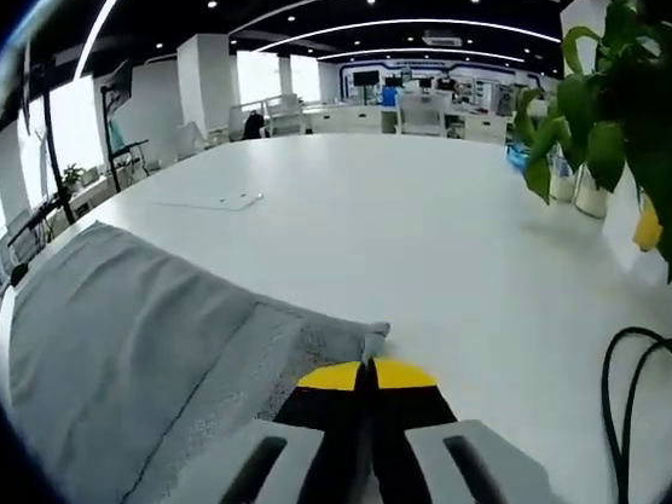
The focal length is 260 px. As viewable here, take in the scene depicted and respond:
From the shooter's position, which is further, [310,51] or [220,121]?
[310,51]

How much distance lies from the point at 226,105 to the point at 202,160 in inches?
162.27

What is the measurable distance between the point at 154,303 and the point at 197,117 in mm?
4612

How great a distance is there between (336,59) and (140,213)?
7198 mm

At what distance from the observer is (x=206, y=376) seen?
0.411 feet

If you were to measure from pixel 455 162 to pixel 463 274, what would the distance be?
345 millimetres

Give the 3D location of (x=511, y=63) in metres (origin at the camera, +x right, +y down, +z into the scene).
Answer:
(4.212, -4.707, 3.852)

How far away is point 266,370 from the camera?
130 millimetres

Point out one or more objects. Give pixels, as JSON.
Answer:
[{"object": "leafy green plant", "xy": [636, 98]}, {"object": "towel", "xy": [117, 353]}, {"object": "black cable", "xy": [629, 411]}]

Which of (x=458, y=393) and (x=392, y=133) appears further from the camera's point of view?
(x=392, y=133)

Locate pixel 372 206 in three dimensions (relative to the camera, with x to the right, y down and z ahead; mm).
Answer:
(42, -53, 291)

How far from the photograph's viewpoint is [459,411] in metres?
0.096

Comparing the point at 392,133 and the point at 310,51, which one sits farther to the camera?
the point at 310,51

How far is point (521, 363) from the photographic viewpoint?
107 millimetres

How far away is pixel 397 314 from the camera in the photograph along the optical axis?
155 millimetres

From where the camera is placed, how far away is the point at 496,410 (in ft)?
0.296

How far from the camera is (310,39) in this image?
179.71 inches

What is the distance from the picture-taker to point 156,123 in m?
3.446
